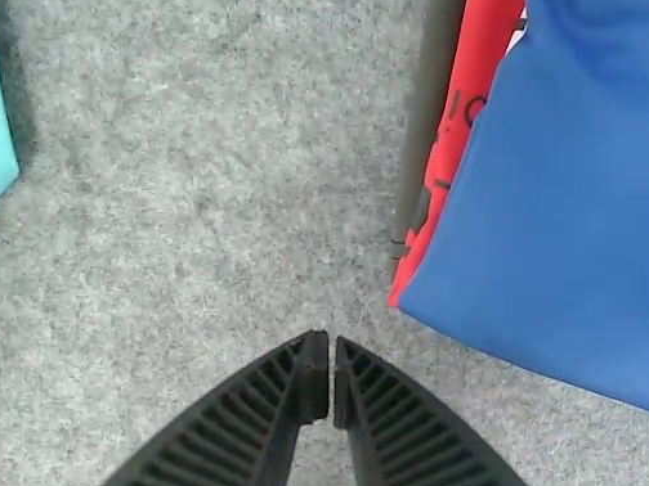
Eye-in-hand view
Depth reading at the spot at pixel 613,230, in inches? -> Measured from the camera, the spot at pixel 613,230 is 7 inches away.
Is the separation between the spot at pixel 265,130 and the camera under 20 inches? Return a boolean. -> true
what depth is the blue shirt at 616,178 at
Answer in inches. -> The distance from the camera to the blue shirt at 616,178 is 7 inches.
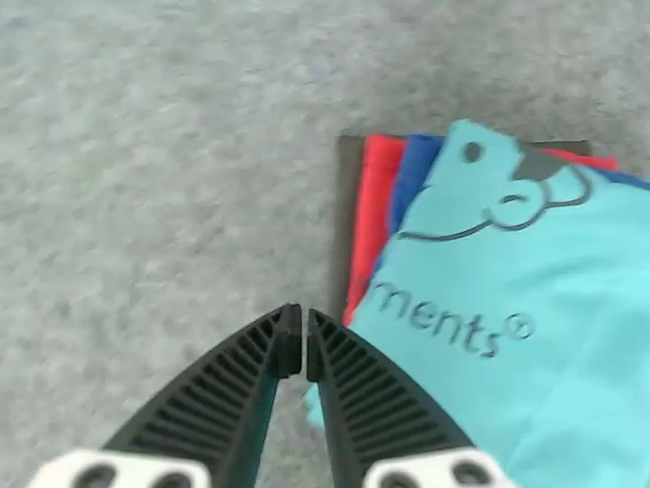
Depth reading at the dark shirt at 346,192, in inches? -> Measured from the camera, the dark shirt at 346,192 is 11 inches away.
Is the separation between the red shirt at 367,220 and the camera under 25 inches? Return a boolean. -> true
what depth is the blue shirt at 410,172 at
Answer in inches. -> The distance from the camera to the blue shirt at 410,172 is 9 inches.
